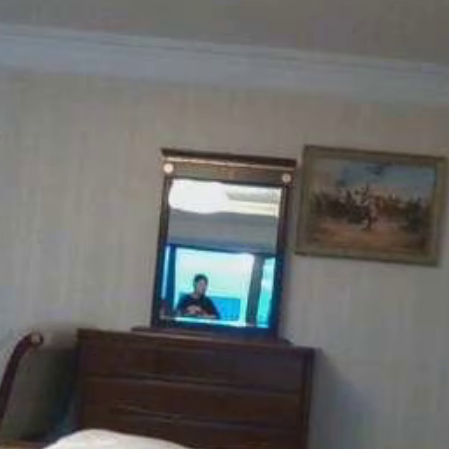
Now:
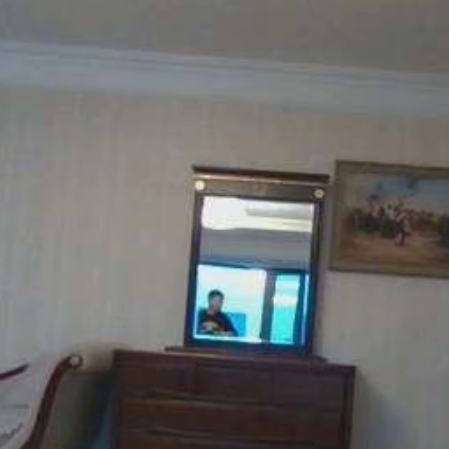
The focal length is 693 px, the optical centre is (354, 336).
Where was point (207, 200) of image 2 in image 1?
[177, 183]
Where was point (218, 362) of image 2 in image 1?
[181, 342]
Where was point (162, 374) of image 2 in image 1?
[125, 353]
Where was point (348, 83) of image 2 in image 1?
[317, 68]
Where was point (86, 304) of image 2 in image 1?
[55, 284]
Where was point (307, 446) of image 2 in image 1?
[266, 426]
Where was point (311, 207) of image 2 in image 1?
[278, 192]
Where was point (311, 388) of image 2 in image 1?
[270, 369]
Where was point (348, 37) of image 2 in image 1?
[313, 22]
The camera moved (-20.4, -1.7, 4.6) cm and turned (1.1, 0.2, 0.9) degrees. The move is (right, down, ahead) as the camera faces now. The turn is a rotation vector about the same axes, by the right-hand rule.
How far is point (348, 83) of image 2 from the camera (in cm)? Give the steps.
In image 1: (317, 68)
Lens distortion: small
Corrected for the turn = (317, 68) rotated by (-1.1, -0.2, -0.9) degrees = (311, 84)
Disparity in x = 311 - 348 = -37 px
Pixels from centre = 311 - 354 = -43 px
Depth = (focal length × move right - pixels from centre × move ahead) / disparity = (693 × (-20.4) - (-43) × 4.6) / (-37) = (-14137.2 - (-197.8)) / (-37) = -13939.4 / (-37) = 376.7 cm
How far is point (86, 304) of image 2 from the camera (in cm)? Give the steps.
In image 1: (55, 284)
Lens distortion: small
Corrected for the turn = (55, 284) rotated by (-1.1, -0.2, -0.9) degrees = (52, 302)
Disparity in x = 52 - 86 = -34 px
Pixels from centre = 52 - 354 = -302 px
Depth = (focal length × move right - pixels from centre × move ahead) / disparity = (693 × (-20.4) - (-302) × 4.6) / (-34) = (-14137.2 - (-1389.2)) / (-34) = -12748 / (-34) = 374.9 cm
